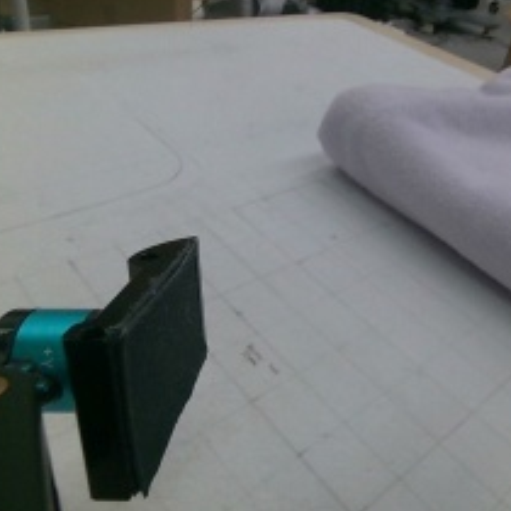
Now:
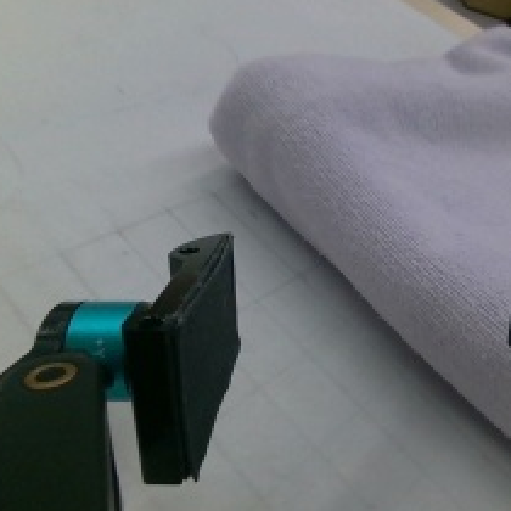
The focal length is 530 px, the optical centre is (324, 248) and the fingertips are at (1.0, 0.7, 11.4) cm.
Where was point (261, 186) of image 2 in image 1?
[355, 167]
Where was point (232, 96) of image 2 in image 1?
[333, 111]
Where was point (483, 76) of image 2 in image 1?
[506, 95]
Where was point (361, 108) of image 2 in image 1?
[419, 112]
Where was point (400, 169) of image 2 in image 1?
[448, 148]
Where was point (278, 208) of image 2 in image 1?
[365, 182]
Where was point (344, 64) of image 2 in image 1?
[405, 88]
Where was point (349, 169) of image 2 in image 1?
[413, 145]
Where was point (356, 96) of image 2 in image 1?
[415, 104]
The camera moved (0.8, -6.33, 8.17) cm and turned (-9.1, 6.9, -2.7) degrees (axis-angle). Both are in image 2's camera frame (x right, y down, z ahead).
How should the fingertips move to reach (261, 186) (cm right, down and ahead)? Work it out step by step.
In image 1: (355, 167)
Lens distortion: small
Corrected for the turn = (355, 167) rotated by (9.1, -6.9, 2.7) degrees = (297, 78)
Disparity in y = 78 - 186 = -108 px
Pixels from centre = 78 - 248 = -170 px
Depth = (focal length * move down - pixels from centre * move ahead) / disparity = (530 * (-6.33) - (-170) * 8.17) / (-108) = (-3354.9 - (-1388.9)) / (-108) = -1966 / (-108) = 18.2 cm
Right of the camera = (x - centre x) * depth / focal length = (261 - 324) * 18.2 / 530 = -2.2 cm
Down from the camera = (y - centre y) * depth / focal length = (186 - 248) * 18.2 / 530 = -2.1 cm
Offset = (right, down, depth) - fingertips = (-2.2, -2.1, 18.2) - (1.0, 0.7, 11.4) = (-3.2, -2.8, 6.8) cm
Between the fingers? no
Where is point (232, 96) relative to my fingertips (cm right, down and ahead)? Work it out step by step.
In image 1: (333, 111)
Lens distortion: small
Corrected for the turn = (333, 111) rotated by (9.1, -6.9, 2.7) degrees = (276, 15)
Disparity in y = 15 - 96 = -81 px
Pixels from centre = 15 - 248 = -233 px
Depth = (focal length * move down - pixels from centre * move ahead) / disparity = (530 * (-6.33) - (-233) * 8.17) / (-81) = (-3354.9 - (-1903.61)) / (-81) = -1451.29 / (-81) = 17.9 cm
Right of the camera = (x - centre x) * depth / focal length = (232 - 324) * 17.9 / 530 = -3.1 cm
Down from the camera = (y - centre y) * depth / focal length = (96 - 248) * 17.9 / 530 = -5.1 cm
Offset = (right, down, depth) - fingertips = (-3.1, -5.1, 17.9) - (1.0, 0.7, 11.4) = (-4.1, -5.8, 6.5) cm
Between the fingers? no
